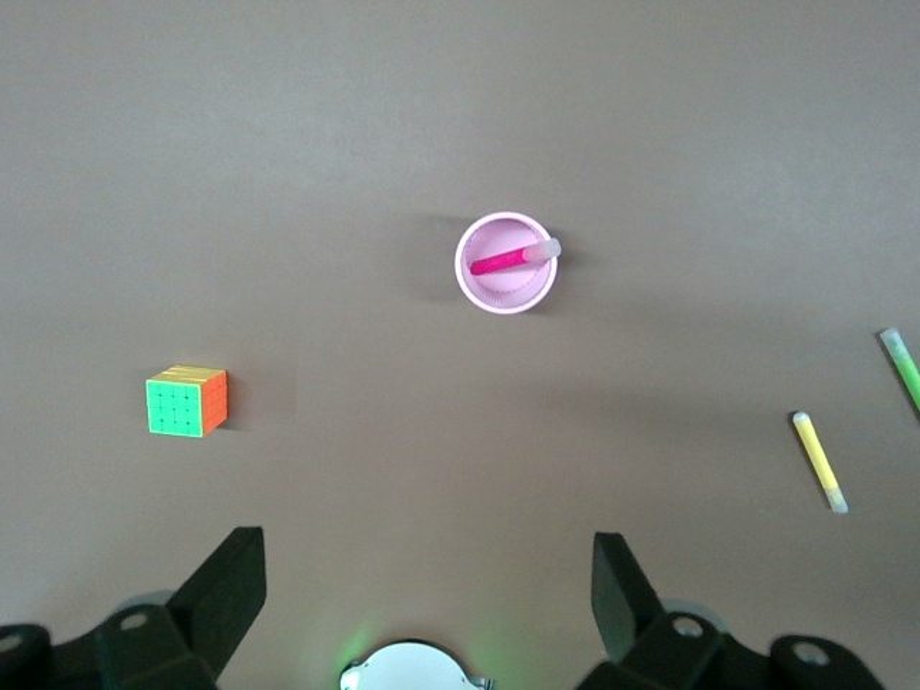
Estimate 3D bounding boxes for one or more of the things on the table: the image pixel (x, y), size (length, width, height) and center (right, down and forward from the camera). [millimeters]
rubik's cube: [187, 401], [67, 66, 59], [-298, 59, 620] mm

